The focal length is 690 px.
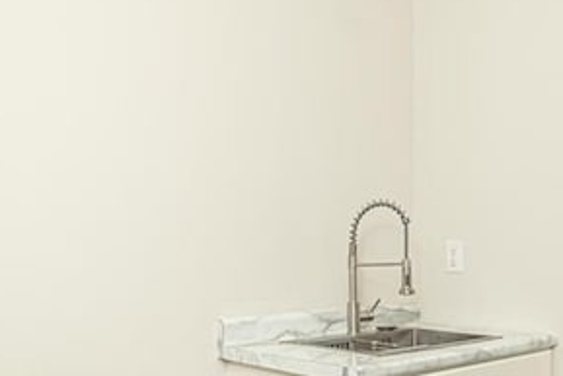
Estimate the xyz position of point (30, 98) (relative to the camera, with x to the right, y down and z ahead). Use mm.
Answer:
(-650, -226, 1891)

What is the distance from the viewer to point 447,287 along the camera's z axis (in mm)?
2591

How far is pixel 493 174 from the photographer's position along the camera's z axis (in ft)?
8.09

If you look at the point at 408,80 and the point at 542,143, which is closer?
the point at 542,143

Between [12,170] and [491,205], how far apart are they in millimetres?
1577

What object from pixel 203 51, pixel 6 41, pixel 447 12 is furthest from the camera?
pixel 447 12

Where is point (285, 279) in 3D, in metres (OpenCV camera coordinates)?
(0.02, 0.31, 2.33)

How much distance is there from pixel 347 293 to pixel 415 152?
66 cm

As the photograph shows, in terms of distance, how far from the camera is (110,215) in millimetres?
1988

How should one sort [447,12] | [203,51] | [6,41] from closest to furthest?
[6,41]
[203,51]
[447,12]

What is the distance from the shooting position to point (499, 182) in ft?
8.02

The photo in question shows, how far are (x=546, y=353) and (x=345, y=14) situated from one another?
1394 millimetres

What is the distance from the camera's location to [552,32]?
2.34 m

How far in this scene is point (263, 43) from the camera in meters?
2.37

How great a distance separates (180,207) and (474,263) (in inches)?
43.6

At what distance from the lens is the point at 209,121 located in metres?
2.21

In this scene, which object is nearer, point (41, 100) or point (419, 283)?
point (41, 100)

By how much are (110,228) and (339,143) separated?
93 centimetres

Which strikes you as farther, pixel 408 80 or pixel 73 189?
pixel 408 80

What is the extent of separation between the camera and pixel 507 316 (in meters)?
2.39

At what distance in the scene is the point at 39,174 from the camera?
1.89 metres

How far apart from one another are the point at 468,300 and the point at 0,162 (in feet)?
5.37

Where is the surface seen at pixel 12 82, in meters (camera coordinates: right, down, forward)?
(-0.68, -0.26, 1.86)
